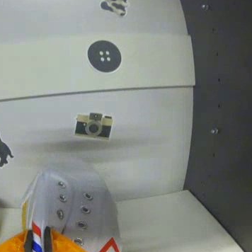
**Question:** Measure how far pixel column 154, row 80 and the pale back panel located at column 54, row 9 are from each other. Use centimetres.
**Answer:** Roughly 14.9 centimetres

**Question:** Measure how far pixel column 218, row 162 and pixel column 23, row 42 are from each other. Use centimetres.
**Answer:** Roughly 26.8 centimetres

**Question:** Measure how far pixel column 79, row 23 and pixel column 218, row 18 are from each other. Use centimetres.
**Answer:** Roughly 15.7 centimetres

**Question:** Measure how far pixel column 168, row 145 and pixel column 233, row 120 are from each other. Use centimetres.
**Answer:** Roughly 10.0 centimetres

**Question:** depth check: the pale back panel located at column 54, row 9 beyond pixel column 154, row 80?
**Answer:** No

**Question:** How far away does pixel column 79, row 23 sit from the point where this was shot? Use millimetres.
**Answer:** Roughly 237 millimetres

